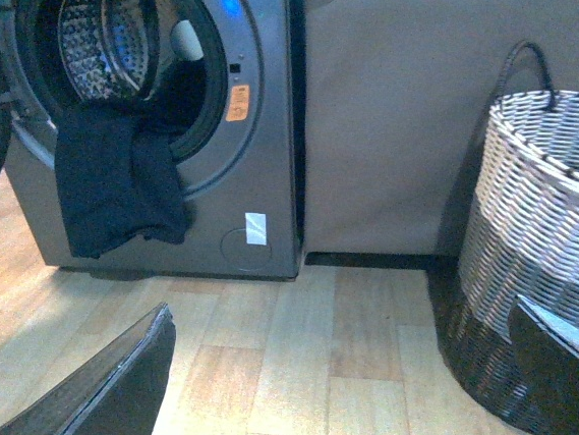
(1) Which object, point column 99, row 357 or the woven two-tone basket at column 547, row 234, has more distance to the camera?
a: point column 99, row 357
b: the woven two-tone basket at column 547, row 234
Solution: b
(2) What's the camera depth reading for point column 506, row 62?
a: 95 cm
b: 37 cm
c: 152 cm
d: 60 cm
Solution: d
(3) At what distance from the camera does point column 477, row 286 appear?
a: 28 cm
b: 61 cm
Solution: b
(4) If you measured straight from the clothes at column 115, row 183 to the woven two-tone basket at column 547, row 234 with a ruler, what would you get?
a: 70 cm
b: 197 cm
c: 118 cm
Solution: a
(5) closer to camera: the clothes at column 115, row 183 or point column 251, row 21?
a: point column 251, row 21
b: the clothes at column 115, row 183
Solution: a
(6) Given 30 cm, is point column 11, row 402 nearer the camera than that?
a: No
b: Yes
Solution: a
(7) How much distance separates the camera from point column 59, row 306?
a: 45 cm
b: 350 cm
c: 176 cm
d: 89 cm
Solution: d
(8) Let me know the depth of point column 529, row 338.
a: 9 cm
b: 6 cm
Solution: a
